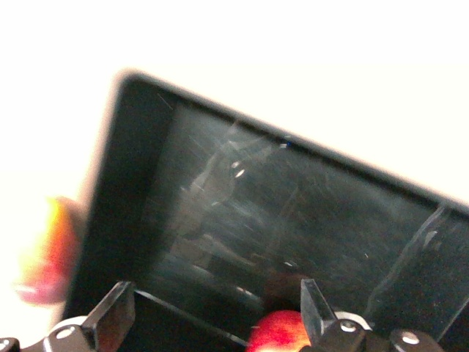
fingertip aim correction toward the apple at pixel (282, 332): 5 centimetres to the right; 7 centimetres down
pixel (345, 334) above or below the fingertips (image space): below
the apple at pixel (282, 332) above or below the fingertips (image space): below
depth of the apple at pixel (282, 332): 24 centimetres
